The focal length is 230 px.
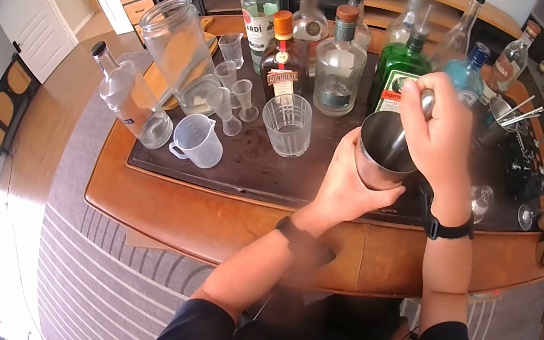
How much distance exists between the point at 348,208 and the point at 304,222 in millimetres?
62

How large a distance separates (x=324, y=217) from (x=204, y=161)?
26.5 centimetres

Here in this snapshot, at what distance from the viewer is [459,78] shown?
289 millimetres

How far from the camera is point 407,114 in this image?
0.614 feet

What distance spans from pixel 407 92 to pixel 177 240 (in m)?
0.432

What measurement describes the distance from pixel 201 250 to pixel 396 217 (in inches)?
13.90

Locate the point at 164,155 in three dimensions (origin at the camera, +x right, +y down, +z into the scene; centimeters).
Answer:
(-24.6, -2.8, 48.7)

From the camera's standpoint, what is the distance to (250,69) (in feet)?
1.842

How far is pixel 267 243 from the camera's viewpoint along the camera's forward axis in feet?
1.072

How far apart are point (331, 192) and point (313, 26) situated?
334 millimetres

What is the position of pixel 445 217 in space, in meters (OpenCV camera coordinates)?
(0.196, 0.060, 0.208)

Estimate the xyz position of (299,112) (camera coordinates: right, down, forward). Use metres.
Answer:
(0.050, -0.106, 0.418)

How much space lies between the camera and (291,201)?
0.414 meters

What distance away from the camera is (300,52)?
383 millimetres

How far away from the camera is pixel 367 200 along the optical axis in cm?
28.1

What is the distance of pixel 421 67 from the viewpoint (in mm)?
303

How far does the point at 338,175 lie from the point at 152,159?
411mm

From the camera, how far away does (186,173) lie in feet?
1.514
